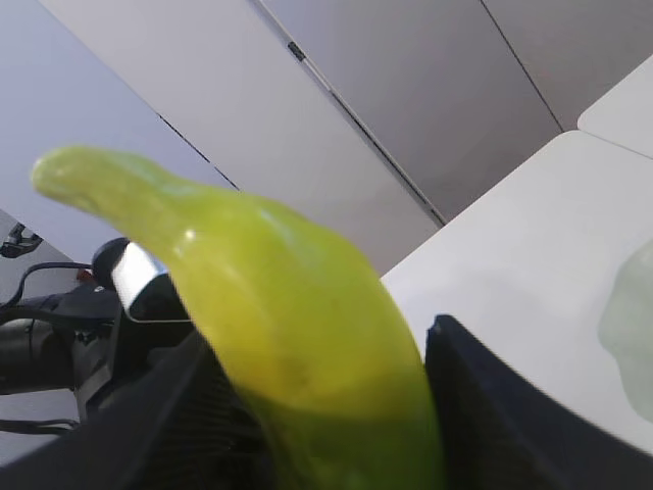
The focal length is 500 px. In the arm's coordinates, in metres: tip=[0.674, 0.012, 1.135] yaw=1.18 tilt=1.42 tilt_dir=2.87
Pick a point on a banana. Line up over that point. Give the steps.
Banana: at (297, 328)
Spot straight below the gripper: (324, 330)
Offset right in the picture ≈ 0.009 m (measured in the arm's xy plane; from this camera angle, the point appears left of the landing spot)
Offset up in the picture ≈ -0.020 m
Picture right, in the arm's axes = (cos(yaw), sin(yaw)) = (cos(1.18), sin(1.18)) = (0.381, 0.925)
Picture up, in the arm's axes = (-sin(yaw), cos(yaw)) = (-0.925, 0.381)
Move = offset right × picture right + offset up × picture up = 0.009 × (0.381, 0.925) + (-0.020) × (-0.925, 0.381) = (0.022, 0.001) m
Target = tip + move = (0.674, 0.012) + (0.022, 0.001) = (0.696, 0.013) m
Distance to move = √(0.022² + 0.001²) = 0.022 m
Lined up to begin with (within 0.02 m)? 0.022 ≥ 0.02, so no
